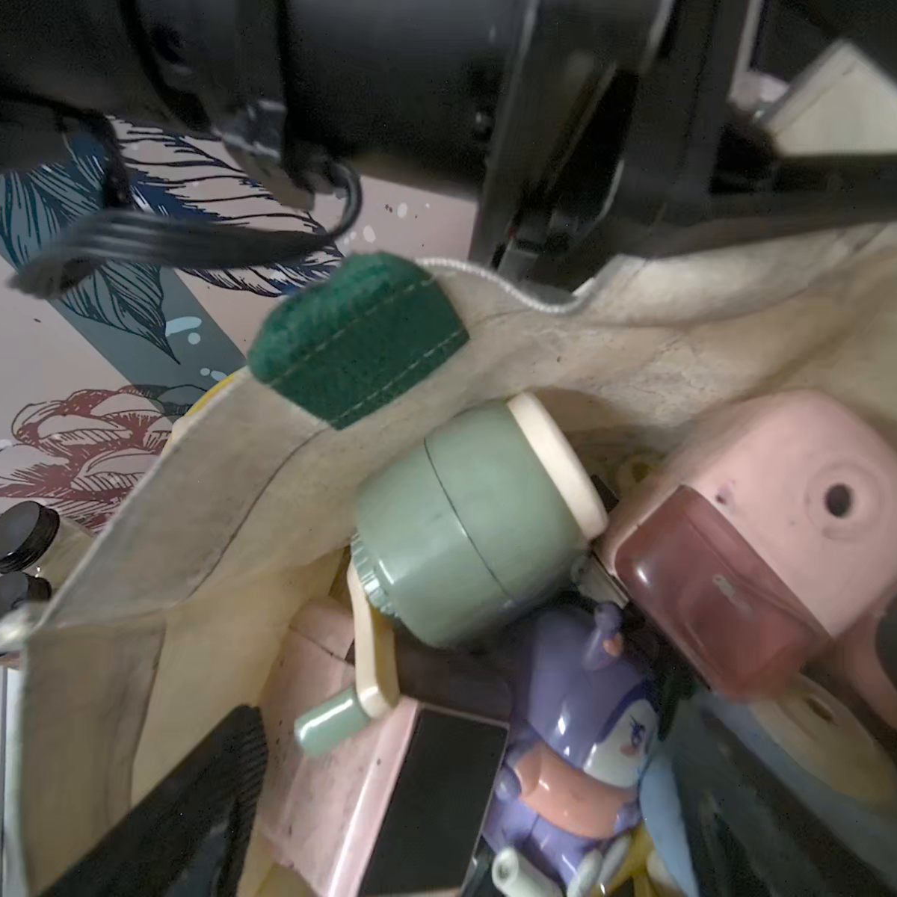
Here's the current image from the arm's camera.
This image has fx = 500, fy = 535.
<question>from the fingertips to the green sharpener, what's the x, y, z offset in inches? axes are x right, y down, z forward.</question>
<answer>(0.0, -1.1, 1.7)</answer>
